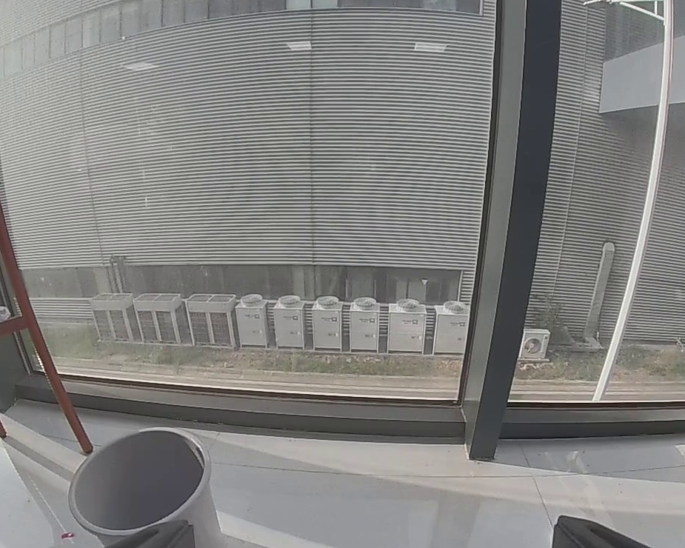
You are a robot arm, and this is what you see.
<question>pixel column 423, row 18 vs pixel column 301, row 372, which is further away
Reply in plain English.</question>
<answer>For pixel column 423, row 18 versus pixel column 301, row 372, the deeper object is pixel column 301, row 372.</answer>
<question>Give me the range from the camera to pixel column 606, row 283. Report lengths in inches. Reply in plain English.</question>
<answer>Along the camera's viewing axis, pixel column 606, row 283 is 31.7 inches out.</answer>
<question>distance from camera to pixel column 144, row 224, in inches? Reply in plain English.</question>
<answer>The scene depth at pixel column 144, row 224 is 36.0 inches.</answer>
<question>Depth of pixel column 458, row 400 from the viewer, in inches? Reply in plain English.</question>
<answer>Pixel column 458, row 400 appears at a camera distance of 37.2 inches.</answer>
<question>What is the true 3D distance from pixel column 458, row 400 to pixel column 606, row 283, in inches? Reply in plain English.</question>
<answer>Pixel column 458, row 400 and pixel column 606, row 283 are 19.0 inches apart.</answer>
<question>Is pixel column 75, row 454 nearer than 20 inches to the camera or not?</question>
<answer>no</answer>
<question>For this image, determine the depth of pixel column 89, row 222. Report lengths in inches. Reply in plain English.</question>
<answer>The depth of pixel column 89, row 222 is 36.6 inches.</answer>
